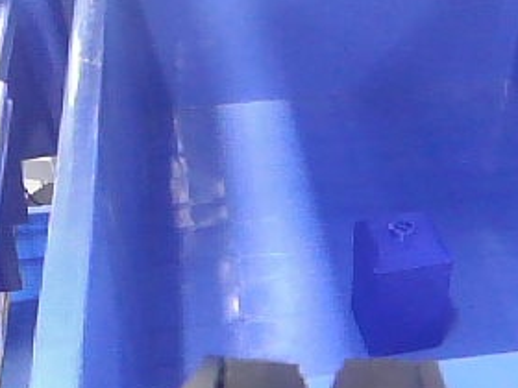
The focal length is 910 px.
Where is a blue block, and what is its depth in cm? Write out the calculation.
Pixel: (402, 311)
Edges: (354, 283), (448, 283)
Apparent size = 448 - 354 = 94 px
Real size ~ 5.4 cm
Distance = focal length * real size / apparent size = 910 * 5.4 / 94 = 52.3 cm
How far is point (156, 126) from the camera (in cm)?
70.5
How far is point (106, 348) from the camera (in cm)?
37.5
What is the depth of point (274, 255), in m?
0.608
